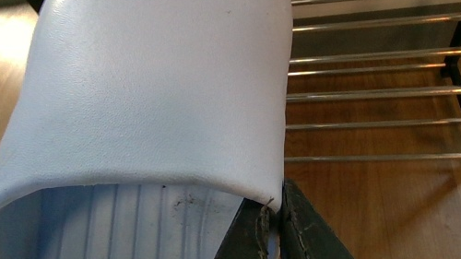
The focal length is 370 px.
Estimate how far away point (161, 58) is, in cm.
9.3
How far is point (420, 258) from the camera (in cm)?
49.5
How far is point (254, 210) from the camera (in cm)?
7.9
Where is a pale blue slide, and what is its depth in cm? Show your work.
Pixel: (161, 67)
Edge pixels: (18, 100), (284, 116)
Size in the image = √((284 − 18)² + (116 − 100)²) = 266 px
Actual size ≈ 6.9 cm
Depth = focal length × actual size ÷ size in the image = 370 × 6.9 ÷ 266 = 9.6 cm
